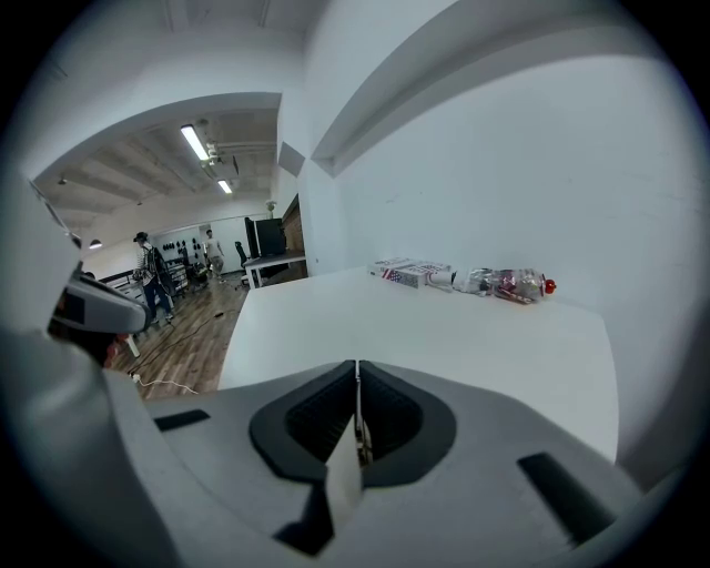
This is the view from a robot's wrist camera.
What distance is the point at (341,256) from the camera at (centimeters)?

123.9cm

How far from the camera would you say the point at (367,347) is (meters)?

0.227m

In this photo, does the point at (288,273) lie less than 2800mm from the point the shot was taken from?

yes

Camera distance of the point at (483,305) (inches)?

11.7in

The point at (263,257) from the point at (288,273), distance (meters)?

0.731m

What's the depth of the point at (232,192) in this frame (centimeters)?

407.0cm

